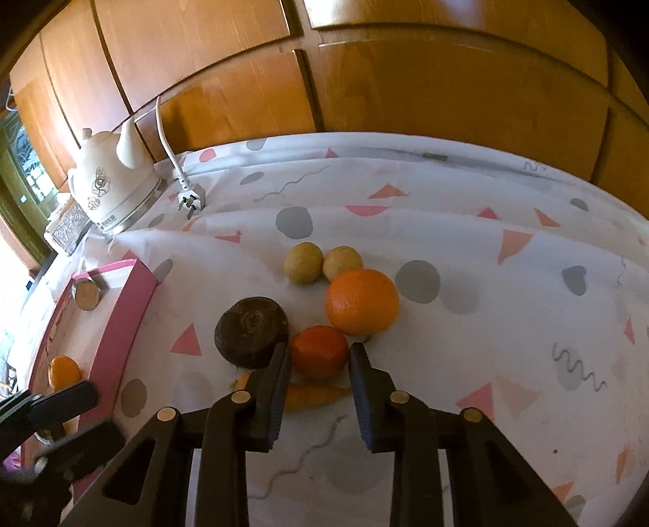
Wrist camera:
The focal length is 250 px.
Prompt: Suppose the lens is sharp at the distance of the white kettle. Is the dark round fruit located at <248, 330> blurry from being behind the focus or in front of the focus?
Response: In front of the focus.

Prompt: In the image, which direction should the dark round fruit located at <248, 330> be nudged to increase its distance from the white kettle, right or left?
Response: Right.

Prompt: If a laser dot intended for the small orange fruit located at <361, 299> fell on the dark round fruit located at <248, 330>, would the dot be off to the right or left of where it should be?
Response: Left.

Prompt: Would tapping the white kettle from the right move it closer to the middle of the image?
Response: No.

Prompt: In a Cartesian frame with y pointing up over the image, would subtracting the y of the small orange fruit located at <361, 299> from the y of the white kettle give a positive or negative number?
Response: Positive.

